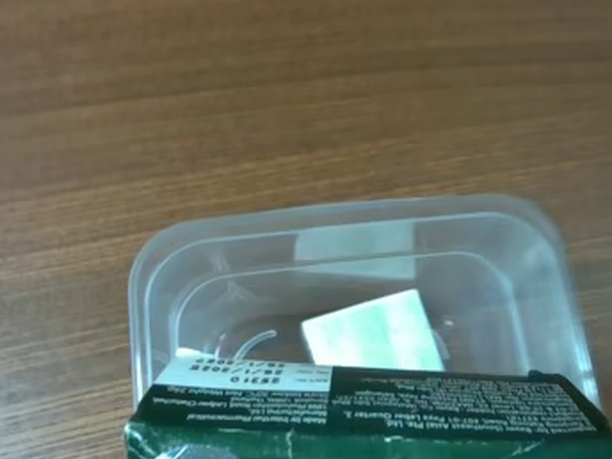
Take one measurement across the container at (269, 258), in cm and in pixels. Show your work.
True span: about 13.3 cm
Edge pixels: (128, 298), (573, 299)
Span in the image = sqrt((573 - 128)^2 + (299 - 298)^2) = 445 px
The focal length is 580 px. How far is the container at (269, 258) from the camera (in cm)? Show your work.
Depth = focal length * true span / span in the image = 580 * 13.3 / 445 = 17.3 cm
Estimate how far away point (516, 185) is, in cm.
29.8
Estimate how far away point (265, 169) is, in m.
0.284
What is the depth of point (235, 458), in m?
0.069
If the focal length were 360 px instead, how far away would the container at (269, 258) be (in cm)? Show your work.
Depth = focal length * true span / span in the image = 360 * 13.3 / 445 = 10.8 cm
